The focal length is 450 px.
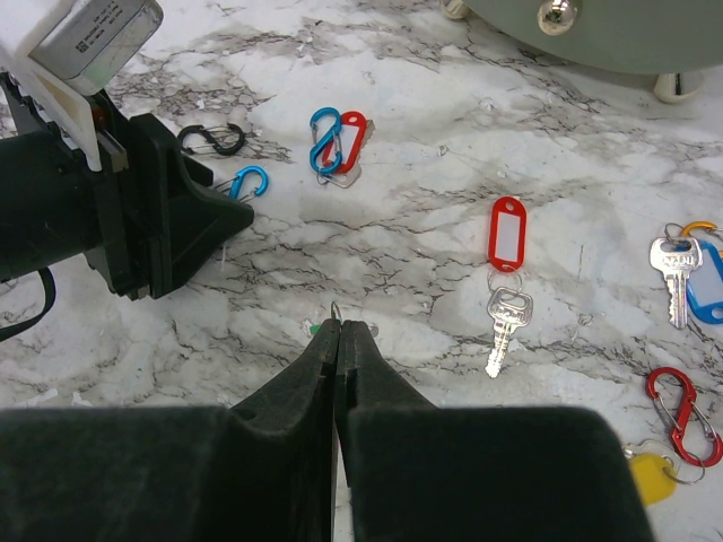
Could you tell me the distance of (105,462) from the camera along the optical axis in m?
0.031

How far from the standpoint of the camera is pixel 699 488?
0.224 metres

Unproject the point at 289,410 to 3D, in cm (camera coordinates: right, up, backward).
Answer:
(-1.3, -2.3, -7.5)

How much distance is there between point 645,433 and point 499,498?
0.846 ft

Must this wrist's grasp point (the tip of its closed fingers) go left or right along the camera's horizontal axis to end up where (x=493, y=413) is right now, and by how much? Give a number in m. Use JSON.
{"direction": "right", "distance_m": 0.017}

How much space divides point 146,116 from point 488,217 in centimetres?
19.5

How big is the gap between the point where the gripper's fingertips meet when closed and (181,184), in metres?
0.119

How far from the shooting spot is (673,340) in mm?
244

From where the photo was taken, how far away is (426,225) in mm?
282

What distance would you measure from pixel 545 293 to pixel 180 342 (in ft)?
0.750

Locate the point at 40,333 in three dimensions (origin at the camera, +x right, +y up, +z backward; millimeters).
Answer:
(-222, -42, -302)

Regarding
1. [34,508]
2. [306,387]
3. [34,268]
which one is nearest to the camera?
[34,508]

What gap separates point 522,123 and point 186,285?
0.807ft

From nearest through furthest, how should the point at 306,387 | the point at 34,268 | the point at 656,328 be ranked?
the point at 306,387, the point at 34,268, the point at 656,328

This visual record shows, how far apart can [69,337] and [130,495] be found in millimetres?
326

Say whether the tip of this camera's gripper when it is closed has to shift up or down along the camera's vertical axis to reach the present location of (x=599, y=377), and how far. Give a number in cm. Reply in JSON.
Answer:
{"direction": "down", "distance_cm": 4.0}

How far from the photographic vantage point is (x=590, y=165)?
0.277 meters

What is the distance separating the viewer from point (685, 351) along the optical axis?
24.2 centimetres

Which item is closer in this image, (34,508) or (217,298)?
(34,508)

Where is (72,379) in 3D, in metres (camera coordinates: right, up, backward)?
(-0.191, -0.070, -0.289)

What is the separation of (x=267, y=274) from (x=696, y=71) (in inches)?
11.40

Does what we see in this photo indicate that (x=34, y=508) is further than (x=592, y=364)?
No

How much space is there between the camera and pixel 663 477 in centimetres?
22.5

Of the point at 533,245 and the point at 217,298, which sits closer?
the point at 533,245

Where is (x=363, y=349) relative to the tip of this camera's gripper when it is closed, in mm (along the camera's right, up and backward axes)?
(7, -1, 36)

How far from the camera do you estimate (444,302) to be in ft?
0.878

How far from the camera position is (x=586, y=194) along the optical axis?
272 millimetres
